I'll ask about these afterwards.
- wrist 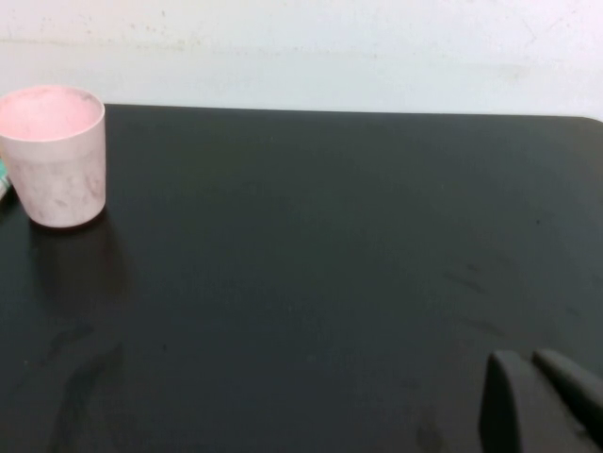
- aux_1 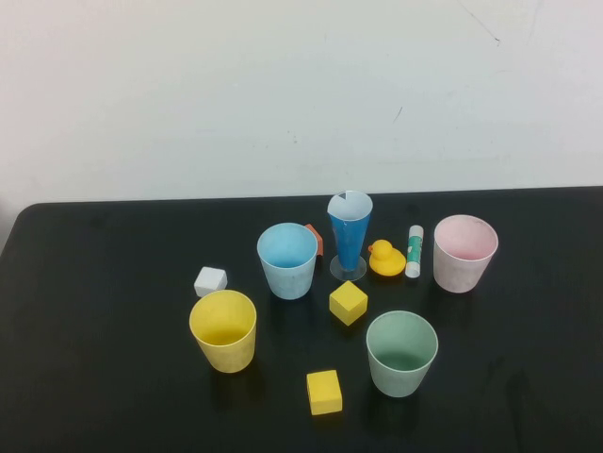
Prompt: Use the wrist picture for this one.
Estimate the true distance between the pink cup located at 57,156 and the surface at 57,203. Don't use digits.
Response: Forty-three millimetres

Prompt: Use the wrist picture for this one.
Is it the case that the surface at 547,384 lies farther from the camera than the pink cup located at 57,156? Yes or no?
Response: No

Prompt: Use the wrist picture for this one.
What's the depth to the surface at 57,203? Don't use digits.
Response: Four hundred twenty-nine millimetres

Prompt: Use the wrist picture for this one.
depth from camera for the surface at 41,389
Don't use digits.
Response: Three hundred thirty-eight millimetres

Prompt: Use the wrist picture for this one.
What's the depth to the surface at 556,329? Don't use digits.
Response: Four hundred twenty millimetres

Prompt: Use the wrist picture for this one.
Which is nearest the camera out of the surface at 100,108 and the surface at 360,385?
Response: The surface at 360,385

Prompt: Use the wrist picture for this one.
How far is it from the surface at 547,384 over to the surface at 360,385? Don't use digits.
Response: Two hundred seventy-eight millimetres

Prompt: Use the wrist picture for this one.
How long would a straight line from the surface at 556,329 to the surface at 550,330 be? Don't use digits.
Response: Five millimetres

